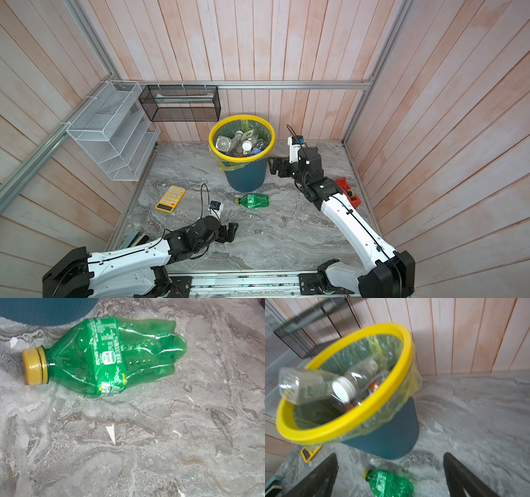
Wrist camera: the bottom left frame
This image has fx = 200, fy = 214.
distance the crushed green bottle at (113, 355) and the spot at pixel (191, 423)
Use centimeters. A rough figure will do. approx. 13 centimeters
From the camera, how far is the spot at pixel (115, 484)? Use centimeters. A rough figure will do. approx. 19 centimeters
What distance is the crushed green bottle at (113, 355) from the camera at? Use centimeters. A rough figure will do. approx. 20 centimeters
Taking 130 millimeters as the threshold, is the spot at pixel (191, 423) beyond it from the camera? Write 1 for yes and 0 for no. 1
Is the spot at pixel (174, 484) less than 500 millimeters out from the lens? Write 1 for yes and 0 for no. 1
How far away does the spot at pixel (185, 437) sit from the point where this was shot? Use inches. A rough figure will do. approx. 10 inches
